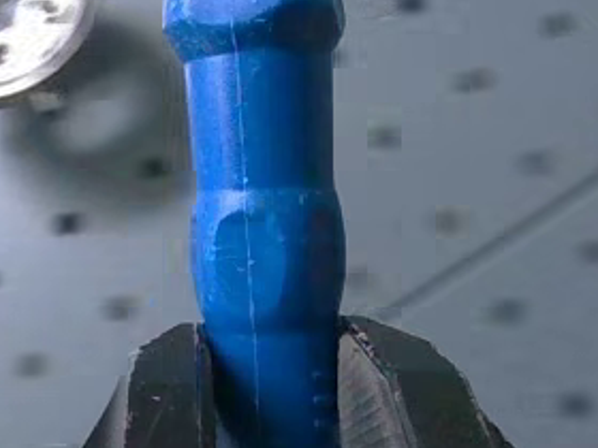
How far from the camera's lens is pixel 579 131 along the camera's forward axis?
0.748 feet

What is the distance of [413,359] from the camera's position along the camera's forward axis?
0.088m

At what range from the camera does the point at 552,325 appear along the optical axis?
21.5 cm

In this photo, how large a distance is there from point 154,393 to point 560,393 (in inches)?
6.09

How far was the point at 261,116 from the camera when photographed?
0.099 meters

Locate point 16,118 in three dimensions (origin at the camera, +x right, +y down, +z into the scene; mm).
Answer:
(-78, -29, 228)

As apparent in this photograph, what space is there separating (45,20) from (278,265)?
0.141 meters

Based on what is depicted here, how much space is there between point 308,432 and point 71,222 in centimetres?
13.9

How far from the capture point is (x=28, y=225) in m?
0.221

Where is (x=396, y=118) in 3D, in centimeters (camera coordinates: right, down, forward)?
(2.4, -2.7, 22.8)

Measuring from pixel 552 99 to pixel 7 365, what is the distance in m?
0.157

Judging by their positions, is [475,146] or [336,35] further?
[475,146]

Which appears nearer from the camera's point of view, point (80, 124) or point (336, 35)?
point (336, 35)

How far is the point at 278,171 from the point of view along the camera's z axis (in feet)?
0.325

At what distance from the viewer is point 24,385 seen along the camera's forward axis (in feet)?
0.689

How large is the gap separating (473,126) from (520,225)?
1.11 inches

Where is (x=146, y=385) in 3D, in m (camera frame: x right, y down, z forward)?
(-0.015, 0.016, 0.081)

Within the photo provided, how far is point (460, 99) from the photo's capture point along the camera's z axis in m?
0.229

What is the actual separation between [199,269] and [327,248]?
0.015 meters

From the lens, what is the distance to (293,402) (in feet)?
0.323
